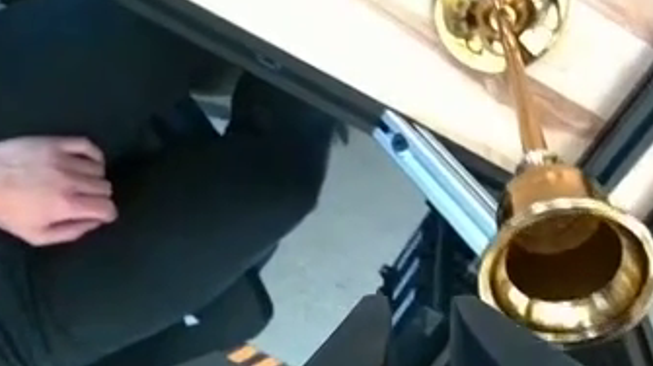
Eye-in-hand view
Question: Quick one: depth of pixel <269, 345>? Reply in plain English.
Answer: Pixel <269, 345> sits 160.1 centimeters from the camera.

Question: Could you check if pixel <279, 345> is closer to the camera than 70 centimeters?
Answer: no

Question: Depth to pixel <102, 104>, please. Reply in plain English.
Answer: The distance between the lens and pixel <102, 104> is 75.6 centimeters.

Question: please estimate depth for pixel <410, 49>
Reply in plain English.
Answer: The distance between the lens and pixel <410, 49> is 34.2 centimeters.

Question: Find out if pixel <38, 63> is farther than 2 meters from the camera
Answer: no

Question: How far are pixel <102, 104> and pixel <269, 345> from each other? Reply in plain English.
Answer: Pixel <269, 345> lies at a distance from pixel <102, 104> of about 99.0 centimeters.

